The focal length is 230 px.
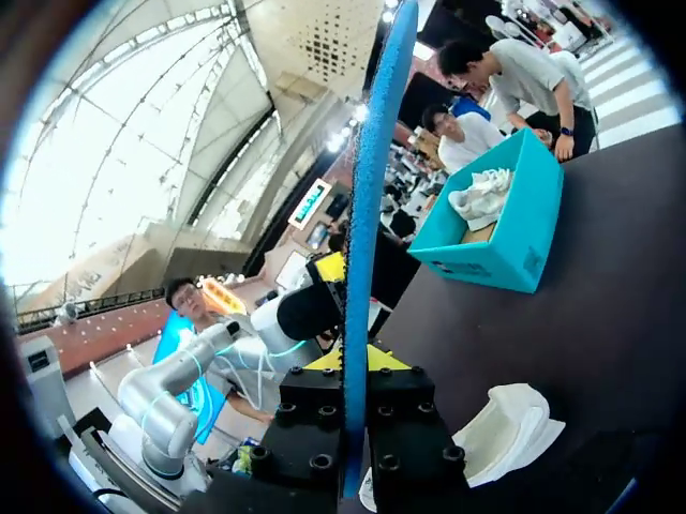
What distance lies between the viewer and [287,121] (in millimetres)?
5365

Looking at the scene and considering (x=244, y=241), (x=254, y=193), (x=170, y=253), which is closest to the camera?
(x=170, y=253)

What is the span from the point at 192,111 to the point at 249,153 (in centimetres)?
234.2

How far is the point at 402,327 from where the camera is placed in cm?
71.4

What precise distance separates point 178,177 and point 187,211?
98.5 centimetres

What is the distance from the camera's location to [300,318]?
0.29 m

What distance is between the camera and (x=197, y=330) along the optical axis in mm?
915

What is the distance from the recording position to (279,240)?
24.155 feet

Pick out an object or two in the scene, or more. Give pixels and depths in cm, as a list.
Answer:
- insole (364, 205): 5.6 cm

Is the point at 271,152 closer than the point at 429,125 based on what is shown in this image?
No

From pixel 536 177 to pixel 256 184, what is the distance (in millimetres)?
7086

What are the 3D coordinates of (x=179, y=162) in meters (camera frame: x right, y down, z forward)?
(-3.946, -2.242, 3.442)

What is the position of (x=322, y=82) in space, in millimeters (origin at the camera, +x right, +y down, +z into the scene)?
(-1011, -5084, 4795)

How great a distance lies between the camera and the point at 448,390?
35.7 cm

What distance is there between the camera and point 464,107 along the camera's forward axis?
209.5 cm

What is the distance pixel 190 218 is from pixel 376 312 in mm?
5595

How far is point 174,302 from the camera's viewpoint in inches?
31.99

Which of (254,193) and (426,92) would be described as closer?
(426,92)
